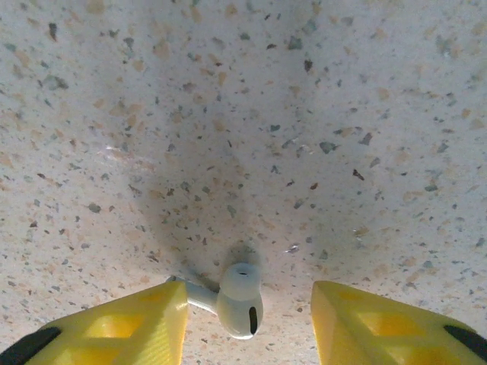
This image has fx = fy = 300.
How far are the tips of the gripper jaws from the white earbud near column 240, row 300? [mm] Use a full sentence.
The straight-line distance between the gripper tips and the white earbud near column 240, row 300 is 3 mm.
